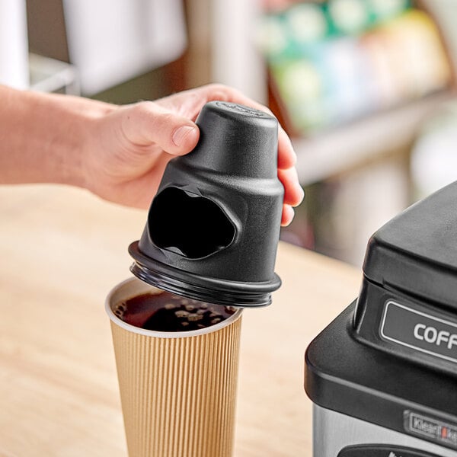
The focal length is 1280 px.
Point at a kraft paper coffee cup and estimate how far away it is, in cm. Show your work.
Position in the image: (174, 381)
Opposite edges: (133, 278), (205, 455)
Apparent span = √((205 - 133)² + (455 - 278)²) = 191 px
Actual span ≈ 12.3 cm
Depth = focal length · actual span / apparent span = 1280 · 12.3 / 191 = 82.4 cm
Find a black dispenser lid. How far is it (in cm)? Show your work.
Position in the image: (217, 212)
Opposite edges: (196, 298), (244, 107)
Apparent span = √((244 - 196)² + (298 - 107)²) = 197 px
Actual span ≈ 12.3 cm
Depth = focal length · actual span / apparent span = 1280 · 12.3 / 197 = 79.9 cm
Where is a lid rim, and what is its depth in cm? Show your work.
Position in the image: (202, 284)
Opposite edges: (130, 267), (270, 299)
Apparent span = √((270 - 130)² + (299 - 267)²) = 144 px
Actual span ≈ 8.9 cm
Depth = focal length · actual span / apparent span = 1280 · 8.9 / 144 = 79.1 cm
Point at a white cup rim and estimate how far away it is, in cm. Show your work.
Position in the image: (155, 333)
Opposite edges: (107, 297), (228, 324)
Apparent span = √((228 - 107)² + (324 - 297)²) = 124 px
Actual span ≈ 8.3 cm
Depth = focal length · actual span / apparent span = 1280 · 8.3 / 124 = 85.7 cm
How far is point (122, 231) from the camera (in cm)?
124.8
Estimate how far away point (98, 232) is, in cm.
124.8
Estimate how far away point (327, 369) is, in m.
0.752
